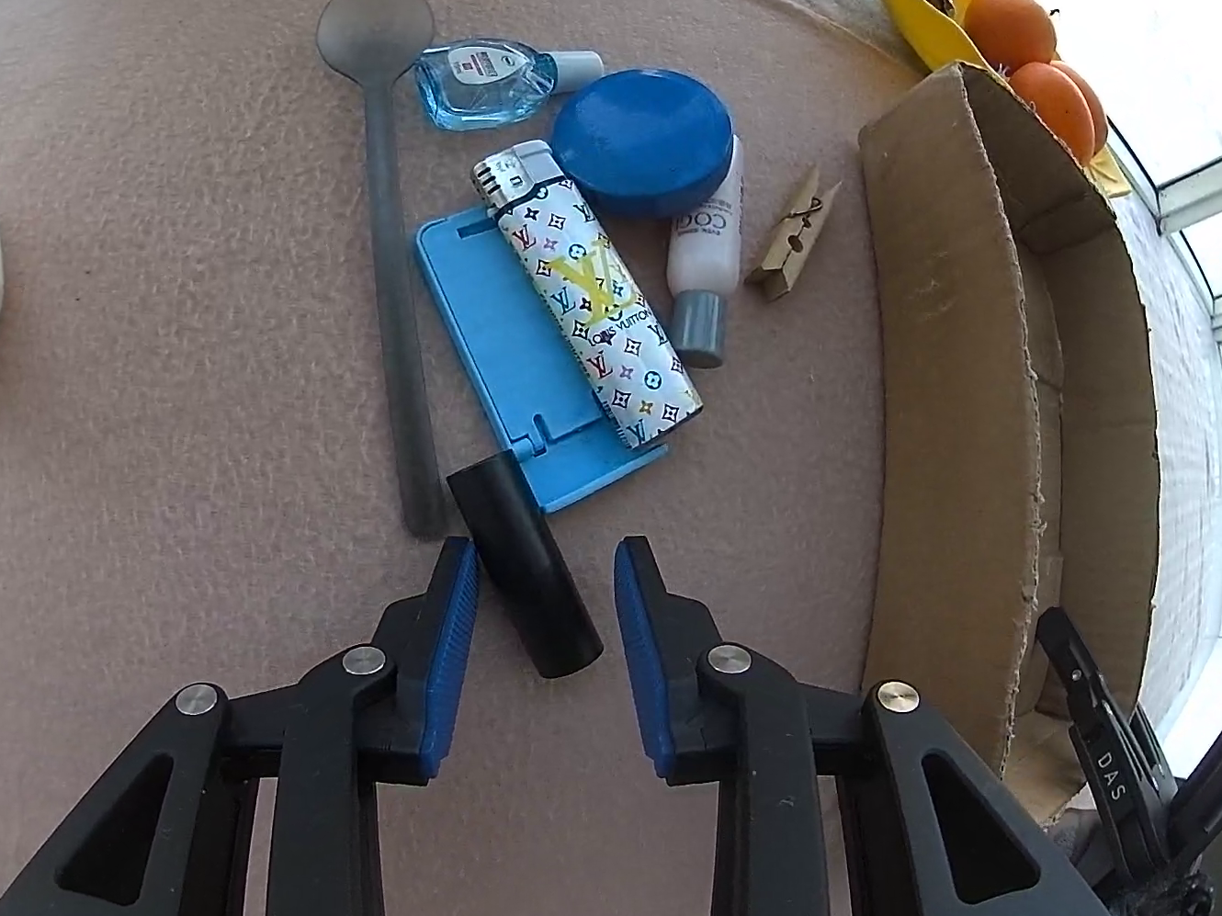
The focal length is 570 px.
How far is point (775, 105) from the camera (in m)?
0.179
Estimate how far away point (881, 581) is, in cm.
14.8
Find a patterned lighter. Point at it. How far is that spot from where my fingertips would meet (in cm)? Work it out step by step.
Where the fingertips would meet: pixel (546, 553), depth ≈ 13.1 cm
Patterned lighter: pixel (611, 329), depth ≈ 12.8 cm
Ahead = object depth - fingertip depth = 12.8 - 13.1 = -0.3 cm
Right of the fingertips ≈ 1.5 cm
Down from the fingertips ≈ -5.2 cm
Total distance = √(ahead² + right² + down²) = √((-0.3)² + 1.5² + (-5.2)²) = 5.4 cm
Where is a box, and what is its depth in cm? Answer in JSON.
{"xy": [1019, 395], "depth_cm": 10.3}
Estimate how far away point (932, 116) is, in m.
0.136
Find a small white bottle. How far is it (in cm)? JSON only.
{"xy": [703, 270], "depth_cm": 13.8}
